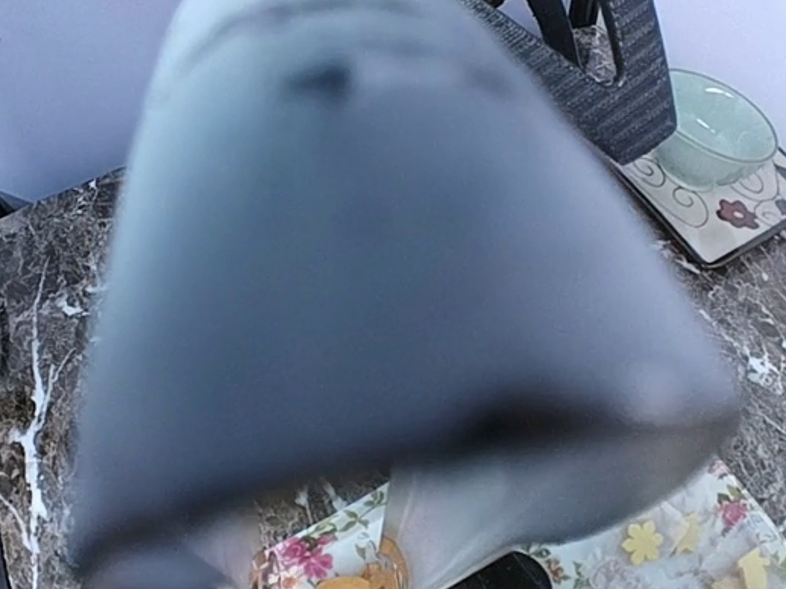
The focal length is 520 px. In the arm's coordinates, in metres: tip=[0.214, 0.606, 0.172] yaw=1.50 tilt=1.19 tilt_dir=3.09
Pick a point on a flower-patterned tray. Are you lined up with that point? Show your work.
Flower-patterned tray: pixel (718, 223)
Where the gripper would land if it went straight down: (345, 575)
Offset right in the picture ≈ 0.287 m
Offset up in the picture ≈ 0.200 m
Picture right, in the arm's axes = (cos(yaw), sin(yaw)) = (cos(1.50), sin(1.50)) = (0.071, 0.997)
Picture up, in the arm's axes = (-sin(yaw), cos(yaw)) = (-0.997, 0.071)
Move = offset right × picture right + offset up × picture up = 0.287 × (0.071, 0.997) + 0.200 × (-0.997, 0.071) = (-0.179, 0.300) m
Goal = tip + move = (0.214, 0.606) + (-0.179, 0.300) = (0.035, 0.906) m
Distance to move = √((-0.179)² + 0.300²) = 0.349 m
Lined up (within 0.02 m)? 0.349 ≥ 0.02, so no
